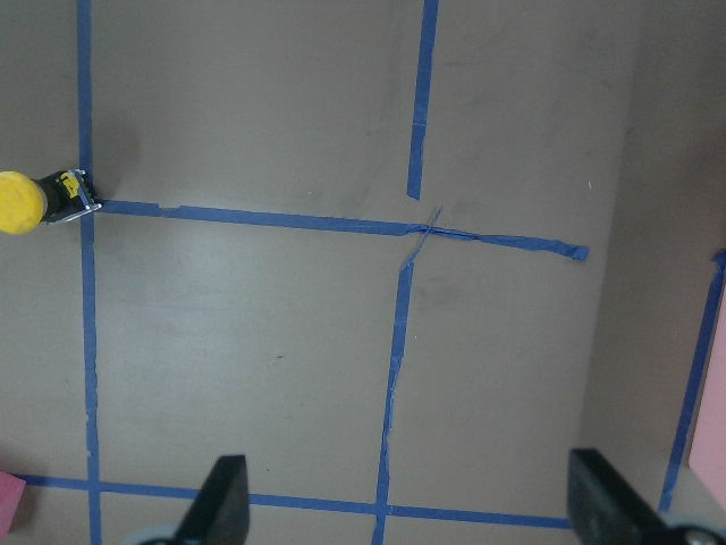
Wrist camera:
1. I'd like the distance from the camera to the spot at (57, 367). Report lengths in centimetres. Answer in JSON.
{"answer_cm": 42.4}
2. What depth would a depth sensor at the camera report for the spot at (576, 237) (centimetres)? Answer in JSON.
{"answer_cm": 39.4}
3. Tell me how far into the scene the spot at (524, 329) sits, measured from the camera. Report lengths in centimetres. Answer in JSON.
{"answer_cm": 41.0}
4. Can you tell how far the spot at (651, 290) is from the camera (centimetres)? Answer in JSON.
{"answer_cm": 40.1}
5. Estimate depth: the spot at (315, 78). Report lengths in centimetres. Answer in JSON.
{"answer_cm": 37.4}
